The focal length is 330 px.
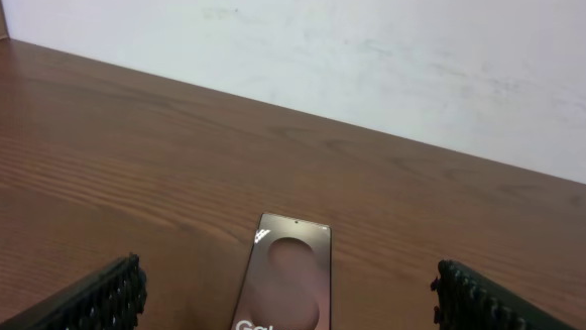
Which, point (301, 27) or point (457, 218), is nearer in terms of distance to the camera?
point (457, 218)

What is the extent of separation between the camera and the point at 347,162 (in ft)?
1.62

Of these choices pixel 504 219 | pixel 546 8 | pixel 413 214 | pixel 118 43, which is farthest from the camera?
pixel 118 43

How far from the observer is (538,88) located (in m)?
0.56

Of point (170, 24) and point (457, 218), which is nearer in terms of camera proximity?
point (457, 218)

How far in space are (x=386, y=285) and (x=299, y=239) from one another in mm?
95

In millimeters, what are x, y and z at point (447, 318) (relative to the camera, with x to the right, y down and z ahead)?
(42, 42, 89)

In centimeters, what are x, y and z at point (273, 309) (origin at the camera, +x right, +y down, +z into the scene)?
(-1.5, 11.3, 25.8)

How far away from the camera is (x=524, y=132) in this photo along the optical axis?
0.61 meters

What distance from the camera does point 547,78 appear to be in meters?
0.55

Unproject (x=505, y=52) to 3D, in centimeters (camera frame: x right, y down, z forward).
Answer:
(35.5, -18.7, 53.5)

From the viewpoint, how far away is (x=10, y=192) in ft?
1.00

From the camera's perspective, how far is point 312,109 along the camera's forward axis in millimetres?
611

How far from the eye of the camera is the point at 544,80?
55.5 centimetres

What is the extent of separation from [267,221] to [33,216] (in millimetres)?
209

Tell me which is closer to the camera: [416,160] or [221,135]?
[221,135]

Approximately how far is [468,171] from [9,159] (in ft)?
2.12

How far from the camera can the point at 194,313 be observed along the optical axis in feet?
0.82

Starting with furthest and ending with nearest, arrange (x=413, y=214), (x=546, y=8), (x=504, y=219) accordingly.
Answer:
(x=546, y=8) > (x=504, y=219) > (x=413, y=214)

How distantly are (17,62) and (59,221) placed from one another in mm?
392

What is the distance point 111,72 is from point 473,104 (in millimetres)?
646

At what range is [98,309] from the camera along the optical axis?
2.94 inches

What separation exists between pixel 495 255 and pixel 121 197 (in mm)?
428
